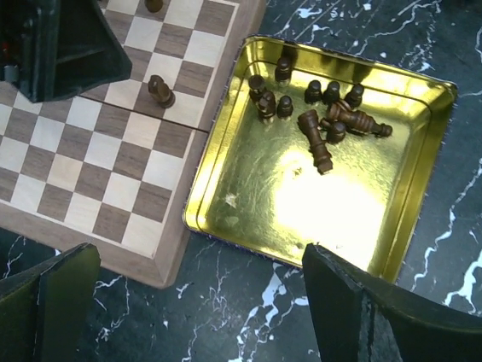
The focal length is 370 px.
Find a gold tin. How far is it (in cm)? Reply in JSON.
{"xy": [273, 207], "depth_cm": 33.3}
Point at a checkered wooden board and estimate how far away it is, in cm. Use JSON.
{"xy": [69, 170], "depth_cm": 34.8}
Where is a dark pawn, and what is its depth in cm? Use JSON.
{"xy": [313, 93], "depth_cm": 31.6}
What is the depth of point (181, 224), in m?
0.326
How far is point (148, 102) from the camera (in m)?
0.339
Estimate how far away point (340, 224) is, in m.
0.322
